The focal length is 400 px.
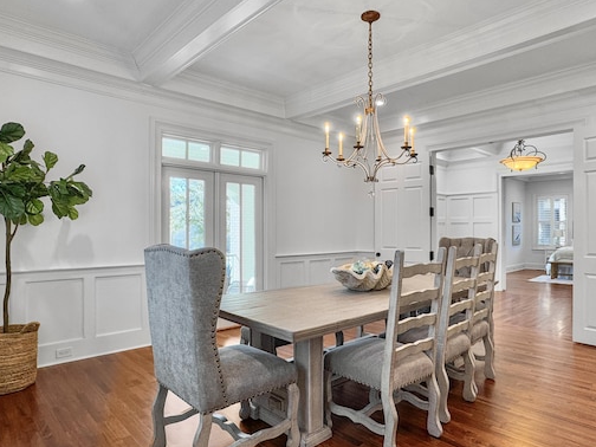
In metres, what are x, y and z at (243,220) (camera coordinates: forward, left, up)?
(4.93, 0.67, 0.03)

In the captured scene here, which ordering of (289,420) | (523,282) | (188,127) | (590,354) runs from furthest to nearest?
(523,282) > (188,127) > (590,354) > (289,420)

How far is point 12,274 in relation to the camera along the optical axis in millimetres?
3434

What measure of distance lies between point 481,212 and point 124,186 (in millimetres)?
7004

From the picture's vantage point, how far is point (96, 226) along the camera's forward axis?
3.85 m

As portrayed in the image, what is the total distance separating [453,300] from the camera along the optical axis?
2516 mm

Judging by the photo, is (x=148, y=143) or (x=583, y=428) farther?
(x=148, y=143)

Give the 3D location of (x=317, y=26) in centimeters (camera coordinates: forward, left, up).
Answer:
(321, -16, 158)

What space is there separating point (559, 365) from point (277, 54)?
12.3ft

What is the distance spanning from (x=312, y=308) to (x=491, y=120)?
3.68 meters

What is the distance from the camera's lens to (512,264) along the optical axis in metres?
10.1

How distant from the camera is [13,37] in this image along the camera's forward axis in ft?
11.0

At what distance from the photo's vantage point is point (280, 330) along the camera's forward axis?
6.13 feet

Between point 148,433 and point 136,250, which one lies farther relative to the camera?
point 136,250

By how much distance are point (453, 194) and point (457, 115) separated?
4.33 m

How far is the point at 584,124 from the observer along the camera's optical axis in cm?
393

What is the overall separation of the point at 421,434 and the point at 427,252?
134 inches

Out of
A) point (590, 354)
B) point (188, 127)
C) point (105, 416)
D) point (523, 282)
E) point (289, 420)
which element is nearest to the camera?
point (289, 420)

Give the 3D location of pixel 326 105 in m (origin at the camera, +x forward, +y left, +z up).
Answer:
(4.60, -0.35, 1.36)

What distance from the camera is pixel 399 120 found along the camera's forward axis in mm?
5468

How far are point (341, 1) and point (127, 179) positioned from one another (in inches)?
102

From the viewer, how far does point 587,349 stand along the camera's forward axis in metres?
3.66

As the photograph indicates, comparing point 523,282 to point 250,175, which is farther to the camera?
point 523,282
